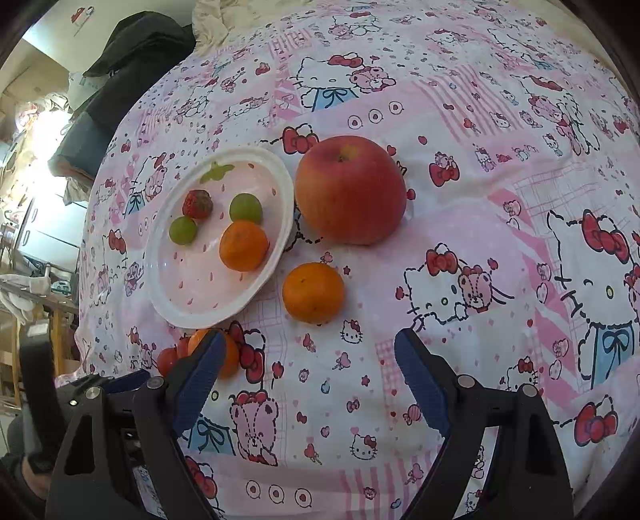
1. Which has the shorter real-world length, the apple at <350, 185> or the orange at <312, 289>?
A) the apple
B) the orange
B
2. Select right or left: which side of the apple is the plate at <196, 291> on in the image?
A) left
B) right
A
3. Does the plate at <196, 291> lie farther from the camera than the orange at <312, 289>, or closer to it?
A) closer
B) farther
B
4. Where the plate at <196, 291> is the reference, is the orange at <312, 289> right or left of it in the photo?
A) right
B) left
A
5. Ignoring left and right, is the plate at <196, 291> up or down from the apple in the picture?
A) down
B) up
A
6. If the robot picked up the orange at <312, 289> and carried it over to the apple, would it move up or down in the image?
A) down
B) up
B
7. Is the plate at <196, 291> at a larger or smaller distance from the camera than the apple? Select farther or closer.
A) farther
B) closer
A
